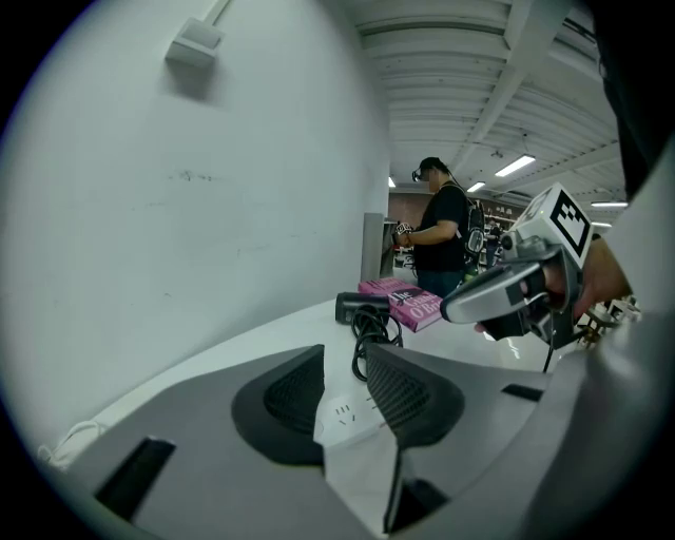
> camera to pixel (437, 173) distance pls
40.2 in
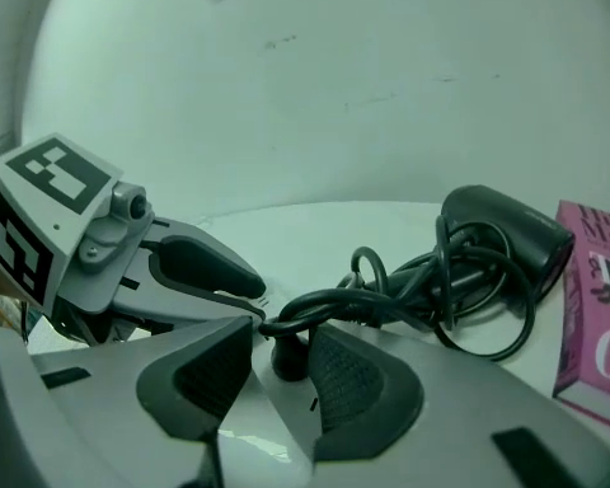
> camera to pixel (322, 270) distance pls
9.2 in
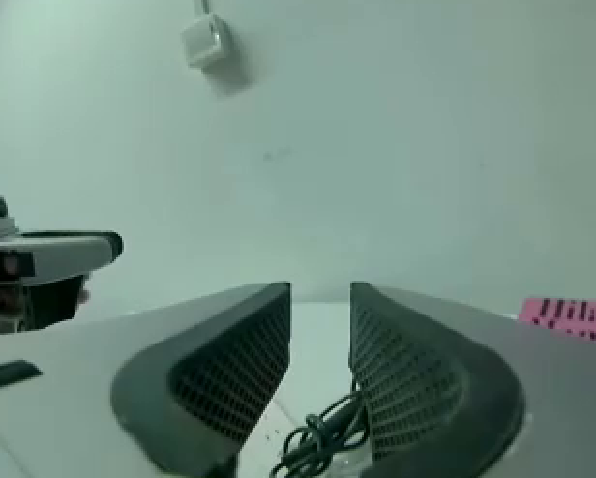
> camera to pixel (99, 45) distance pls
23.0 in
